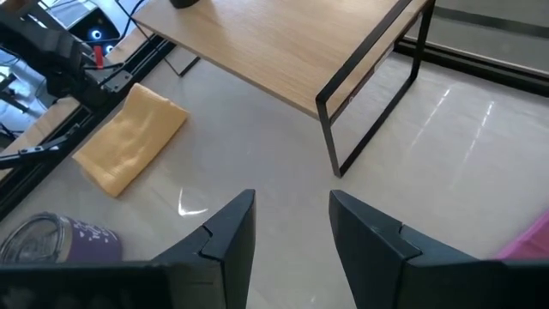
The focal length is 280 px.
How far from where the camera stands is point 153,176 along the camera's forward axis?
1.590ft

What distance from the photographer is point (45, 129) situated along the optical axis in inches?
24.54

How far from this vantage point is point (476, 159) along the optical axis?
1.162 feet

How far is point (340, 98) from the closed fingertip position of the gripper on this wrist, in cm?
18.7

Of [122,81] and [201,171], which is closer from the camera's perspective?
[201,171]

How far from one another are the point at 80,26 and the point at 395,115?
204.7cm

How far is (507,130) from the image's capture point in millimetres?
359

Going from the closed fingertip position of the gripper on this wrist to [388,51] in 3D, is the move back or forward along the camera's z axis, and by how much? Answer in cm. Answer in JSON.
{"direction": "forward", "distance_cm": 18.2}

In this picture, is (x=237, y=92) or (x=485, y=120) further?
(x=237, y=92)

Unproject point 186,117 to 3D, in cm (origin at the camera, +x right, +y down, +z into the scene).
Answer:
(-16.3, -6.9, 52.1)

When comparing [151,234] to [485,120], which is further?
[151,234]

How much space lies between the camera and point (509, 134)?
0.356 meters

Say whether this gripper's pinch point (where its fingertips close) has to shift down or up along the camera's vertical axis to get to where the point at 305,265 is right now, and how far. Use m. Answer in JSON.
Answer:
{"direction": "down", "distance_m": 0.122}

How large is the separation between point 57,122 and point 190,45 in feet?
1.489

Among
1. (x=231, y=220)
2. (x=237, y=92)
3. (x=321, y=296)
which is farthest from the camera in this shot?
(x=237, y=92)

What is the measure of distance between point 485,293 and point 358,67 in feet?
0.887

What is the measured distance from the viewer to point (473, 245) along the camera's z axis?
31.3cm

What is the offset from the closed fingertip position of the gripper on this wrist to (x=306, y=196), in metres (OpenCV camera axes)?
(0.035, 0.040, 0.285)

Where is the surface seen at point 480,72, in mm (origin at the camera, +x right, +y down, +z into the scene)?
(298, -118, 399)

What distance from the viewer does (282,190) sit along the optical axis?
40.8 cm

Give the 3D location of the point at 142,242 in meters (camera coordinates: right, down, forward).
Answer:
(-0.203, 0.136, 0.430)

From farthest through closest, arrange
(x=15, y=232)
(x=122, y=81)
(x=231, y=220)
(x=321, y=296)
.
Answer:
(x=122, y=81), (x=15, y=232), (x=321, y=296), (x=231, y=220)

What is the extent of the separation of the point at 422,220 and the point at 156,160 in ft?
1.407

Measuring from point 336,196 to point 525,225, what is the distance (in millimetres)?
336

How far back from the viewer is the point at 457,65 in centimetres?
41.5

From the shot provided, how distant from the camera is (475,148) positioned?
360mm

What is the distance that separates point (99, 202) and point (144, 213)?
0.346 feet
